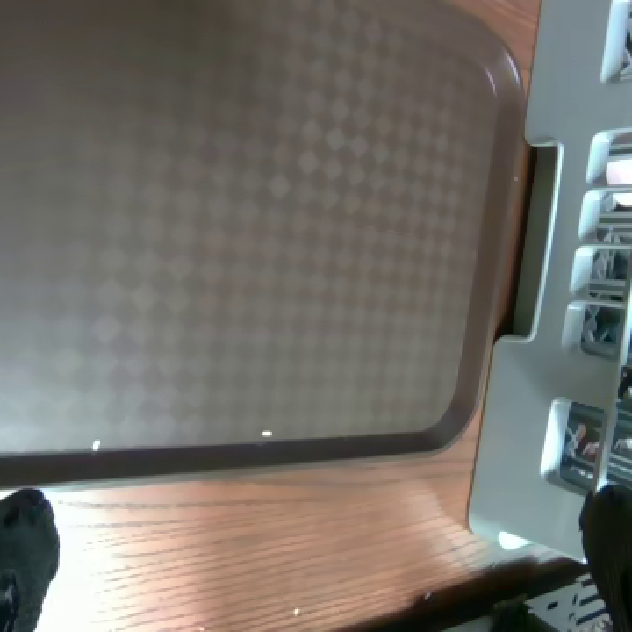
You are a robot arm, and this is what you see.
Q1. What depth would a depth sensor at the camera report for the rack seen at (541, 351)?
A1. Somewhere near 41.5 centimetres.

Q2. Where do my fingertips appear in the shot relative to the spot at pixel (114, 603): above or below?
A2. In the shot, the fingertips are above the spot at pixel (114, 603).

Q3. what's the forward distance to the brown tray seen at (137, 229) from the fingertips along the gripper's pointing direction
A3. The brown tray seen at (137, 229) is 21.1 centimetres ahead.

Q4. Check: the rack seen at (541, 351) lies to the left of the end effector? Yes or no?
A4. No.

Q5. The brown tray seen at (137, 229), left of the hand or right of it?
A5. That's left.

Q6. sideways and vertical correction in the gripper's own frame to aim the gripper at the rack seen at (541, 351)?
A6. The alignment correction needed for the rack seen at (541, 351) in the tool frame is 16.5 centimetres right and 13.3 centimetres down.

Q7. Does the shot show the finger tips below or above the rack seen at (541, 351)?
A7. The finger tips appear below the rack seen at (541, 351) in the shot.

